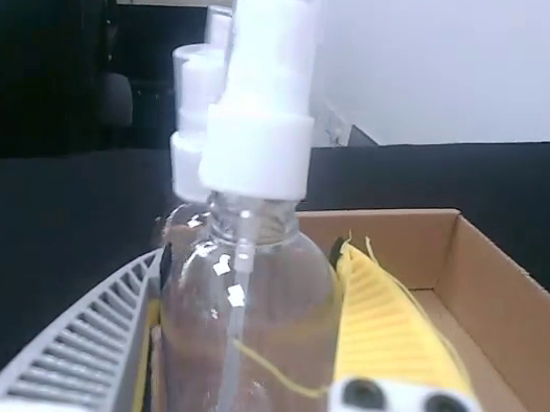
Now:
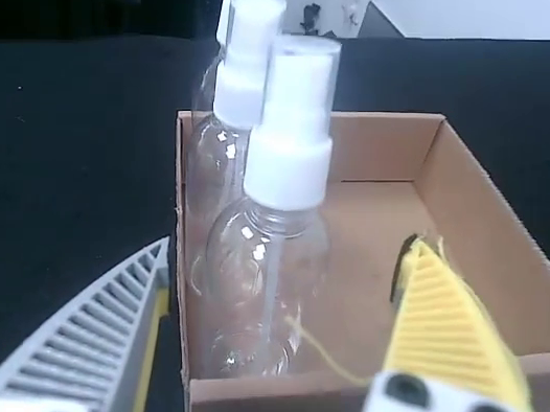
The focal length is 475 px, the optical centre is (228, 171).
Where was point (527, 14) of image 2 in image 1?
[509, 127]
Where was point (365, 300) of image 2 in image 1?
out of view
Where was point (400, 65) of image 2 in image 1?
[395, 171]
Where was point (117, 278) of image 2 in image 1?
on the gripper
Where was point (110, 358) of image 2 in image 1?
on the gripper
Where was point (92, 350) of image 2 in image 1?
on the gripper
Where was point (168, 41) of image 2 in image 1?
[152, 153]
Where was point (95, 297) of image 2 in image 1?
on the gripper
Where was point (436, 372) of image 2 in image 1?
on the gripper
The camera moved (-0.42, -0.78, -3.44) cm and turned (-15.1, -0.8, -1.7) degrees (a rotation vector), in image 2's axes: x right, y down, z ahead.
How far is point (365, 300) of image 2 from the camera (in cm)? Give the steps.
Match in image 1: out of view, so can't triangulate
Depth ≈ 24.2 cm
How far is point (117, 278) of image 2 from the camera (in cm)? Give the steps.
Match in image 1: it moves with the camera, so can't triangulate
Depth ≈ 10.8 cm
